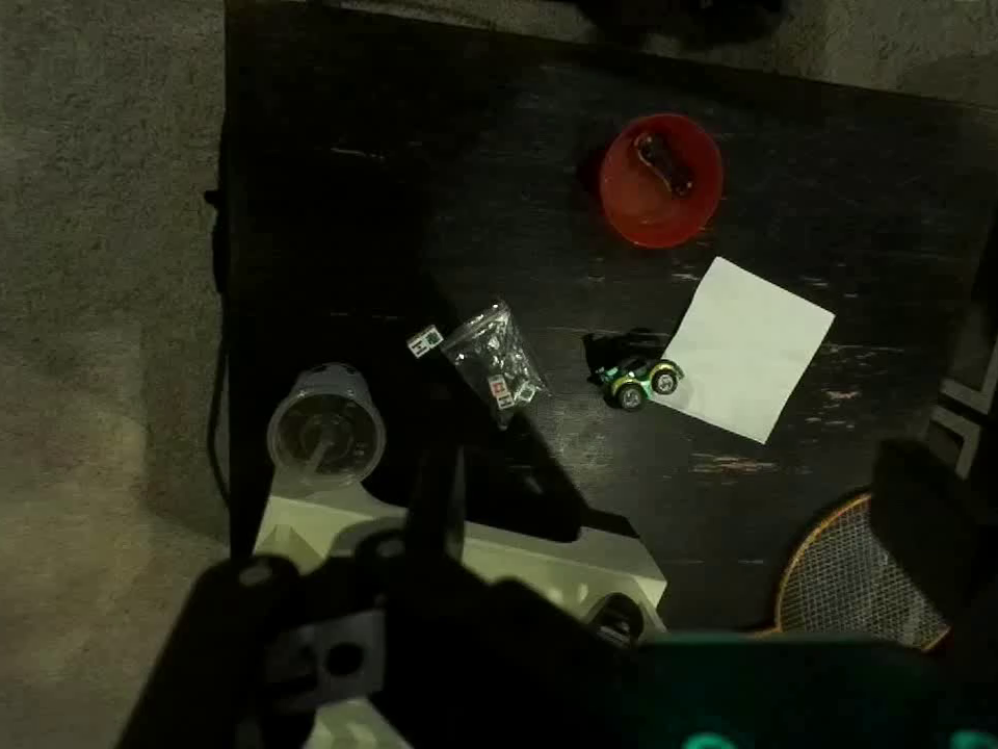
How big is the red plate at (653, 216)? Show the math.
Actual size: about 12.4 cm
Edges: (660, 114), (660, 247)
Size in the image = 247 - 114 = 133 px
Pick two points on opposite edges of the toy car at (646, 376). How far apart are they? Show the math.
Actual size: about 7.7 cm
Edges: (607, 394), (676, 364)
Size in the image = sqrt((676 - 607)^2 + (394 - 364)^2) = 75 px
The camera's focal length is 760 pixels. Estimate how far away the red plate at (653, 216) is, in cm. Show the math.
Distance = focal length * actual size / size in the image = 760 * 12.4 / 133 = 70.9 cm
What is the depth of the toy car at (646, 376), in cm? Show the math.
Distance = focal length * actual size / size in the image = 760 * 7.7 / 75 = 78.0 cm
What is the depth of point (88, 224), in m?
1.124
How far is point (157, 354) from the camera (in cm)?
120.4
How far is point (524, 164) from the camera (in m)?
0.726
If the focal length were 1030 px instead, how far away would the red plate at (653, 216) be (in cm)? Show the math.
Distance = focal length * actual size / size in the image = 1030 * 12.4 / 133 = 96.0 cm
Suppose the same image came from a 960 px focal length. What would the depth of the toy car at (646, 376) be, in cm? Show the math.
Distance = focal length * actual size / size in the image = 960 * 7.7 / 75 = 98.6 cm
